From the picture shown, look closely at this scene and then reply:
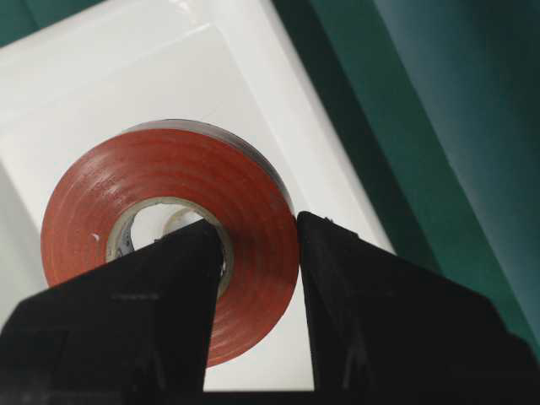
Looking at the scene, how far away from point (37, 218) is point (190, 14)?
152 millimetres

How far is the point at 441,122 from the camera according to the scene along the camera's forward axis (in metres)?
0.365

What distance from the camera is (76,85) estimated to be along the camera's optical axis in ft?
1.074

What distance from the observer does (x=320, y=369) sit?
120 mm

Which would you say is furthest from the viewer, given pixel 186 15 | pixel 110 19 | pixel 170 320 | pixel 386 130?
pixel 386 130

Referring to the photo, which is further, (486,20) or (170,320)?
(486,20)

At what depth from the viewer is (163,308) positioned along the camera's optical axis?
0.098 metres

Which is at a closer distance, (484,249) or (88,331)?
(88,331)

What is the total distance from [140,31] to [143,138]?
0.205 m

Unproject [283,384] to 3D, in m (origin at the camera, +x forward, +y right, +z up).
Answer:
(0.346, 0.011, -0.110)

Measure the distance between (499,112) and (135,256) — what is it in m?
0.325

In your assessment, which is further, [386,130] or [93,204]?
[386,130]

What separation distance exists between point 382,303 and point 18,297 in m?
0.277

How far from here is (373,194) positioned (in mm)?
359

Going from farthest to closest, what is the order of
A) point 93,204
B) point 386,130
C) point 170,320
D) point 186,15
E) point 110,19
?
point 386,130 > point 186,15 > point 110,19 > point 93,204 > point 170,320

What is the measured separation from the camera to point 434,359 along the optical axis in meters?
0.078

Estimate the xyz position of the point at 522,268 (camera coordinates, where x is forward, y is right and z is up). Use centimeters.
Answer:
(37.5, 17.6, -4.0)

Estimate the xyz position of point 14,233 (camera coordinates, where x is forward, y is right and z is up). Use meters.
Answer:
(0.324, -0.149, -0.014)

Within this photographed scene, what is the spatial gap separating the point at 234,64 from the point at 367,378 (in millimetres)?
288

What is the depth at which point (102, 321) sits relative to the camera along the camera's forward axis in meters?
0.082

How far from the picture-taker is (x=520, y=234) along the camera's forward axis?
37.4 cm

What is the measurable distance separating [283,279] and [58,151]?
22.8 cm

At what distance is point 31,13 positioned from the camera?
32.4 cm
